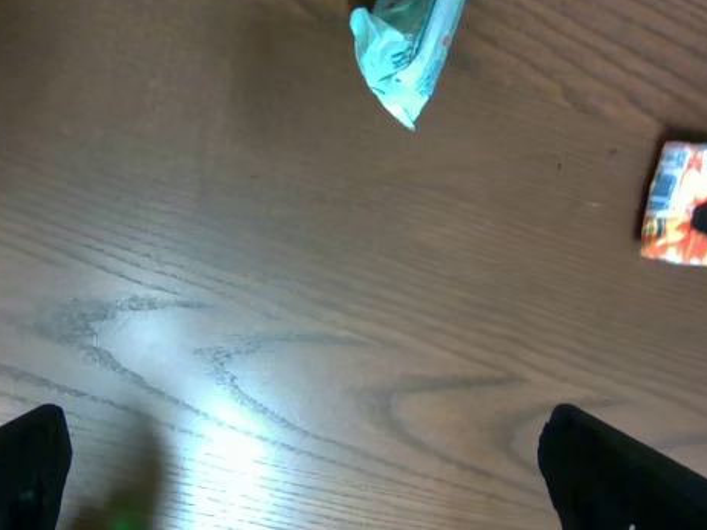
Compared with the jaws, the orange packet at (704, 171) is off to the right.
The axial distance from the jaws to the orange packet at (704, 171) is 0.237 metres.
